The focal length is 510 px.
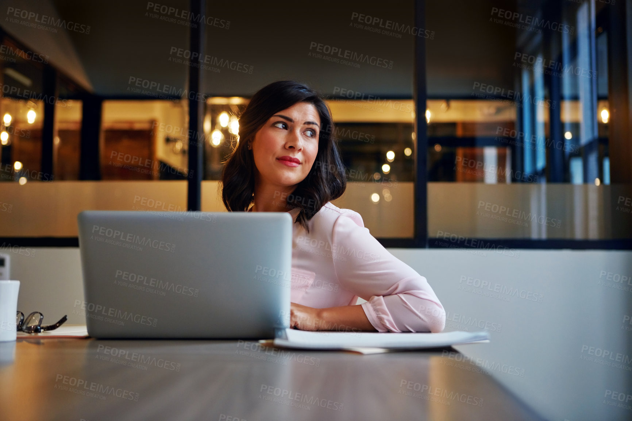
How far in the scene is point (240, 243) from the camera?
868 millimetres

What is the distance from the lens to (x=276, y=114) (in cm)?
147

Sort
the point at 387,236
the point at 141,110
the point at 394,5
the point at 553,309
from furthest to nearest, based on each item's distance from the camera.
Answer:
the point at 141,110 → the point at 394,5 → the point at 387,236 → the point at 553,309

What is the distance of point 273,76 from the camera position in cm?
579

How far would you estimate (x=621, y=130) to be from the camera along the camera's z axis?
11.4 ft

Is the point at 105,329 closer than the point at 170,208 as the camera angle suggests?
Yes

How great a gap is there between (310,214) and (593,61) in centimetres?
337

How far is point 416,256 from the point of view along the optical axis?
312cm

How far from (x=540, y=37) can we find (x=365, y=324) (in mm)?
4411

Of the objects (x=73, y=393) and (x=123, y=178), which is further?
(x=123, y=178)

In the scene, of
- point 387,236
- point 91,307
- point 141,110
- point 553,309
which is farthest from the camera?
point 141,110

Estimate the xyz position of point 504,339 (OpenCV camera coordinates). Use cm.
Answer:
(115, 79, 308)

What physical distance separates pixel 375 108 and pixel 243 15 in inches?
72.8

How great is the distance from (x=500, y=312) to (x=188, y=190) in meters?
2.08

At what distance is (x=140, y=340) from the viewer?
0.90 m

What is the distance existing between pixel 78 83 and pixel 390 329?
555cm

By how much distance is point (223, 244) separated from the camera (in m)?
0.86

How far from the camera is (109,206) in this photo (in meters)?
4.16

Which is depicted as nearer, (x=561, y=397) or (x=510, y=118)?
(x=561, y=397)

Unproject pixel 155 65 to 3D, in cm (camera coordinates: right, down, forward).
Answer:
(-182, -164, 571)

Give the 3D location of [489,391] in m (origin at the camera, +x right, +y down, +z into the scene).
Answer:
(0.18, 0.19, 0.53)

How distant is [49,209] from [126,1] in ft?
8.14

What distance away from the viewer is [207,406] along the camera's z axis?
462mm
